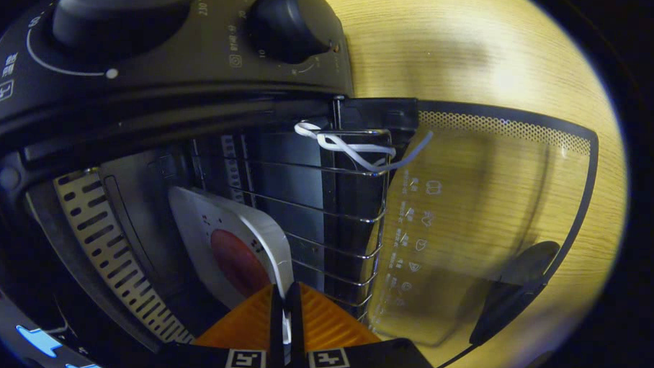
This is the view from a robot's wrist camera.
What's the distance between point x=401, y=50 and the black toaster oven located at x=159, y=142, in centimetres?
About 15.0 centimetres.
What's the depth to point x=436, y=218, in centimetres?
Roughly 15.6 centimetres from the viewpoint.
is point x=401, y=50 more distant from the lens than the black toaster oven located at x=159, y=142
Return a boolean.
True
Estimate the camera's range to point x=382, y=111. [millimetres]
It's roughly 121 millimetres from the lens.
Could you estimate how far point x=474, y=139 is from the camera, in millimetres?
I'd say 128 millimetres.
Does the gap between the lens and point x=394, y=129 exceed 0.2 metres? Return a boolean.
False
